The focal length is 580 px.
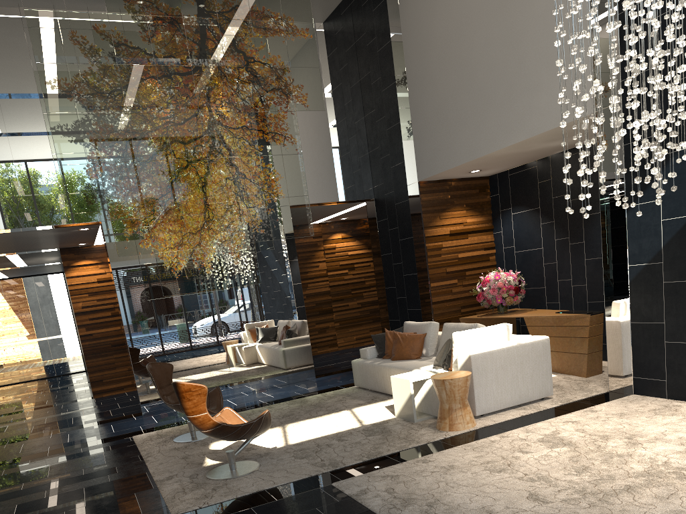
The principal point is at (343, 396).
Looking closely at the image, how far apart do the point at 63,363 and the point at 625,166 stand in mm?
15151

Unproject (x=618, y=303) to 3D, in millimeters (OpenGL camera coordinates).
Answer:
(2784, 931, -5834)

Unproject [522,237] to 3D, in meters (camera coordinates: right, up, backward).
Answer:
(2.68, 2.36, -8.61)

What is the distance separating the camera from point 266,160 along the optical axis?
797 cm

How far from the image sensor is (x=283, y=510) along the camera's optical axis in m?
4.17

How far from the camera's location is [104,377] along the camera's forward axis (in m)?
11.0

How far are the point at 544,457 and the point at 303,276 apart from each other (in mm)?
8877

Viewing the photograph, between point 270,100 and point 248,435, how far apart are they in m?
5.19

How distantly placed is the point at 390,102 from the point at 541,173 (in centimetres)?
252

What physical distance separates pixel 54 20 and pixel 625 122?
6406mm

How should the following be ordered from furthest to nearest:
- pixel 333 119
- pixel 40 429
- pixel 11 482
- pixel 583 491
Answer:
pixel 333 119 → pixel 40 429 → pixel 11 482 → pixel 583 491

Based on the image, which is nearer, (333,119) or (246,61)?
(246,61)

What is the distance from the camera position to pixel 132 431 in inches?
298

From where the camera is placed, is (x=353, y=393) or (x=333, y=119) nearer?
(x=353, y=393)

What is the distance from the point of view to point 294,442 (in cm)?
591

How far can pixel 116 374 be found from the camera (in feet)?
36.4

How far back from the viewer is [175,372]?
870 cm

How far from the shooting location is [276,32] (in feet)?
25.6

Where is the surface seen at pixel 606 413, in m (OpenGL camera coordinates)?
(2.45, -0.16, -5.37)

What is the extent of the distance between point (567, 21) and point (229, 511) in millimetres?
5656

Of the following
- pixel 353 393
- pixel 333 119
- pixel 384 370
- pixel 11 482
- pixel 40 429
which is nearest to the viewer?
pixel 11 482

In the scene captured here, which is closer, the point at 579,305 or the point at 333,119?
the point at 579,305

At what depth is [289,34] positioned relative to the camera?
7890mm
